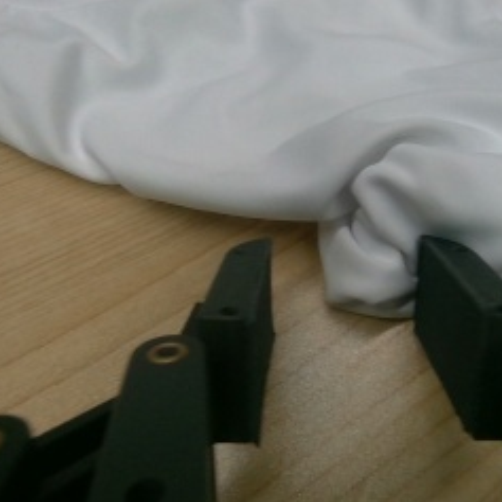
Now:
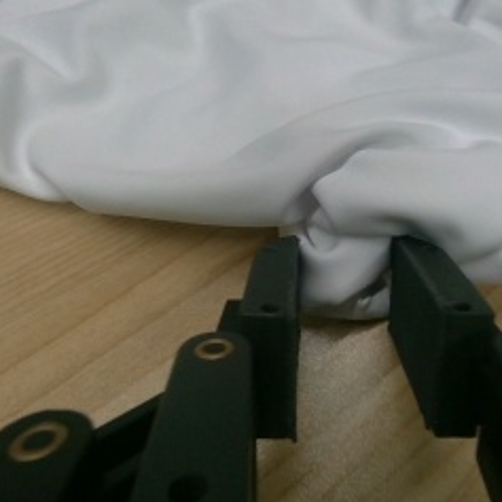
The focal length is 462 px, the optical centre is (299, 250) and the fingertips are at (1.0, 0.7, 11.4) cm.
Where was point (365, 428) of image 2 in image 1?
[398, 425]
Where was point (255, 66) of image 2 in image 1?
[304, 60]
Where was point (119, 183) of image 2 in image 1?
[170, 166]
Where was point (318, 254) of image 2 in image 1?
[357, 249]
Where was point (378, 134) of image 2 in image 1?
[417, 129]
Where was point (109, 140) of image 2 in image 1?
[161, 125]
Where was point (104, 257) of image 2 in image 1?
[151, 237]
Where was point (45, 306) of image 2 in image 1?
[92, 281]
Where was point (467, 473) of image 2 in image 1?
[500, 477]
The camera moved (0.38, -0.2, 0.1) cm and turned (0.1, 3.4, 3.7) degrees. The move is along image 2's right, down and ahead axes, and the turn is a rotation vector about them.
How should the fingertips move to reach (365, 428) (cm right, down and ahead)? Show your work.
In image 1: (398, 425)
Lens distortion: small
With the camera's turn undone = (398, 425) rotated by (-0.1, -3.4, -3.7) degrees = (381, 418)
Shift in x = 381 - 365 = 16 px
Pixels from centre = 381 - 299 = 82 px
Depth = (focal length * move right - pixels from centre * move ahead) / shift = (462 * 0.38 - 82 * 0.1) / 16 = (175.56 - 8.2) / 16 = 167.36 / 16 = 10.5 cm
Right of the camera = (x - centre x) * depth / focal length = (365 - 299) * 10.5 / 462 = 1.5 cm
Down from the camera = (y - centre y) * depth / focal length = (428 - 250) * 10.5 / 462 = 4.0 cm
From the fingertips = (right, down, depth) - fingertips = (1.5, 4.0, 10.5) - (1.0, 0.7, 11.4) = (0.5, 3.3, -0.9) cm
If I closed now, would that point be between the fingertips? no
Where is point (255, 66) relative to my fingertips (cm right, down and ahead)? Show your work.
In image 1: (304, 60)
Lens distortion: small, but there's too little parallax to triangulate reliably
Depth ~ 13.1 cm
Right of the camera = (x - centre x) * depth / focal length = (255 - 299) * 13.1 / 462 = -1.2 cm
Down from the camera = (y - centre y) * depth / focal length = (66 - 250) * 13.1 / 462 = -5.2 cm
From the fingertips = (right, down, depth) - fingertips = (-1.2, -5.2, 13.1) - (1.0, 0.7, 11.4) = (-2.2, -5.9, 1.7) cm
If I closed now, would that point be between the fingertips? no
